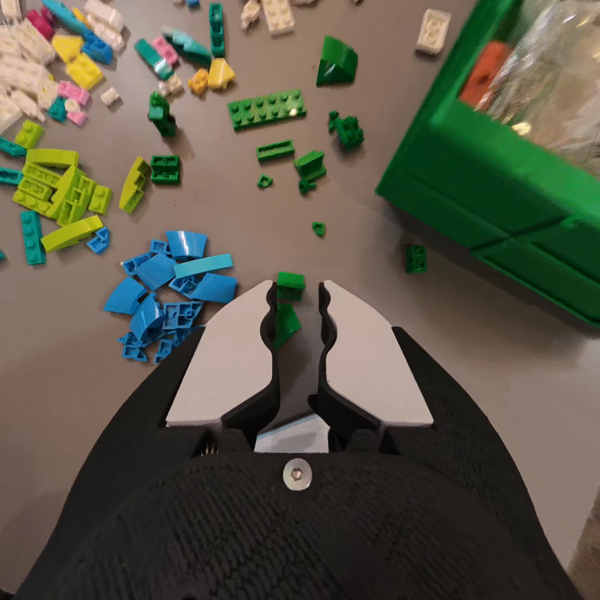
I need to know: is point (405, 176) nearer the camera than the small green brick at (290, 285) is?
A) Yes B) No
A)
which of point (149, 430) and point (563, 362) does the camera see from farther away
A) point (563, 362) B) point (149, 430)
A)
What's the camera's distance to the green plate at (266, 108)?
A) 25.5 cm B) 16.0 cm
B)
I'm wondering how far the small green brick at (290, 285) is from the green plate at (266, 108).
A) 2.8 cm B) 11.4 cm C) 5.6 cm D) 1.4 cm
B)
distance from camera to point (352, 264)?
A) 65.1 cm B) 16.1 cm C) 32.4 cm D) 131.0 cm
B)
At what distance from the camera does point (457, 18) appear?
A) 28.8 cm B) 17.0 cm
B)
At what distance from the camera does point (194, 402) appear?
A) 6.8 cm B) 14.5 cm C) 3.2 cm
A)
